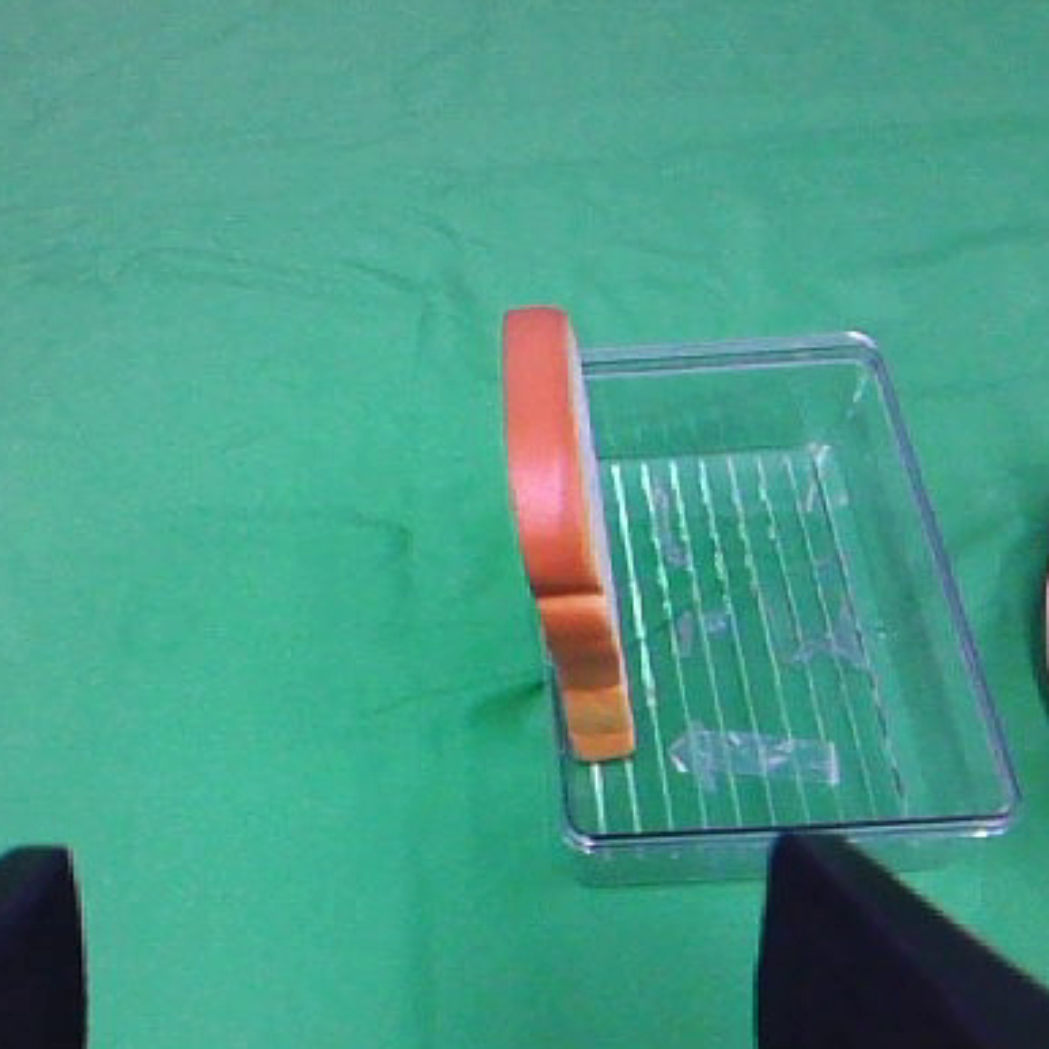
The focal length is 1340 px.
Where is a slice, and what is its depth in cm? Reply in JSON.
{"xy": [550, 457], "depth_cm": 36.4}
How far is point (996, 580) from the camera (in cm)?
49.0
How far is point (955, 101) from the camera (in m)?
0.639
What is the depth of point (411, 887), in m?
0.438
